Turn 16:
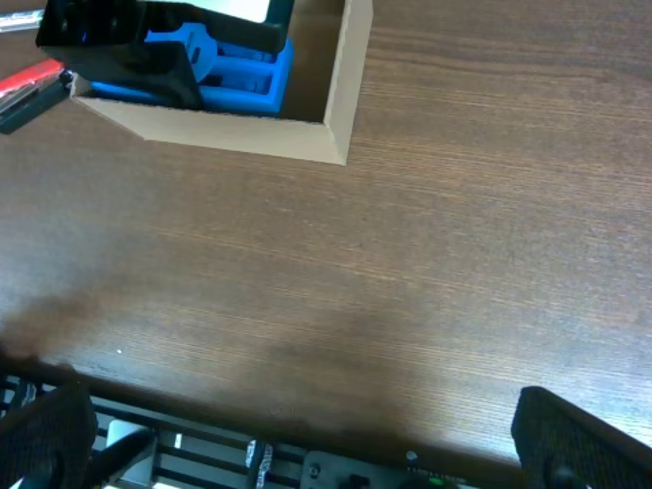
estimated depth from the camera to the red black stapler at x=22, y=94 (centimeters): 41.1
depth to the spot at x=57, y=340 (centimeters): 41.3
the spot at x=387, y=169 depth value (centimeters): 37.1
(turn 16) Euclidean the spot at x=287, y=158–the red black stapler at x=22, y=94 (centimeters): 27.2
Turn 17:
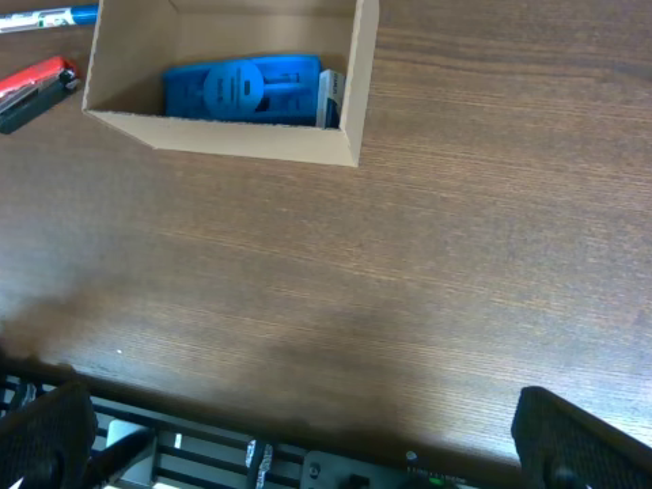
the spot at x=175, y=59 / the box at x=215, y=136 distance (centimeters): 13.1
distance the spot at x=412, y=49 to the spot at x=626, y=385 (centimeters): 31.1
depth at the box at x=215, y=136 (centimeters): 33.6
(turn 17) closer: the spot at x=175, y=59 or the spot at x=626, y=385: spot at x=626, y=385
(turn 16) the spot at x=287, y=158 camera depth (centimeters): 38.6
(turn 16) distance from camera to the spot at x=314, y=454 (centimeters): 34.5
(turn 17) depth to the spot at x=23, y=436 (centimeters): 7.0
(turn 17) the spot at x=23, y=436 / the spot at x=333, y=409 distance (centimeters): 32.3
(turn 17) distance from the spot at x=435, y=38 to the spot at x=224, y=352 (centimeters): 32.4
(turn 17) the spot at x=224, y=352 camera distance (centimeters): 38.7
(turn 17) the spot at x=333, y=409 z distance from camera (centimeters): 37.0
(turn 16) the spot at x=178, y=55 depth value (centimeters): 22.9
